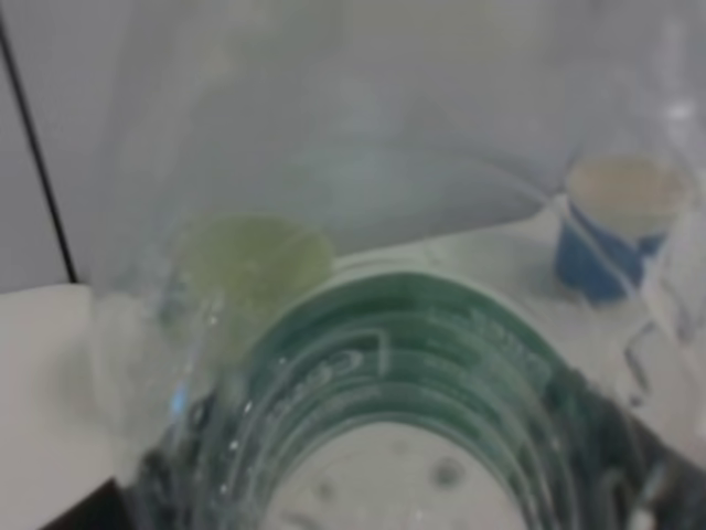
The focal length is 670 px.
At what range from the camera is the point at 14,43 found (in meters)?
0.360

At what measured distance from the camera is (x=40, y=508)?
279 millimetres

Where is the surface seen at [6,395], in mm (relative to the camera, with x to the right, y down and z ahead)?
(-171, 61, 328)

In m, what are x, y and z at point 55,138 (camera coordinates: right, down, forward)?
(-0.178, -0.076, 0.396)

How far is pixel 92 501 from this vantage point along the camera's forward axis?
0.274 ft

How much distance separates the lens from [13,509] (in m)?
0.275

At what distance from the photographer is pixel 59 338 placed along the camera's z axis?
0.363m

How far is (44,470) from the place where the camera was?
11.63 inches

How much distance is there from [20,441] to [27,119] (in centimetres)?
18.4

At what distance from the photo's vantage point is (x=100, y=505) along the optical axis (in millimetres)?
82

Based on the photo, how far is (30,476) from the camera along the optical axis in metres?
0.292

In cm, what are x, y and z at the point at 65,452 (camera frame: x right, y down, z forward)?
(-13.3, 8.3, 30.5)

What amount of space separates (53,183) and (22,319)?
8.9 cm

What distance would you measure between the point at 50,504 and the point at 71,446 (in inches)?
1.24

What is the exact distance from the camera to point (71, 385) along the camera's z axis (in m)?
0.339
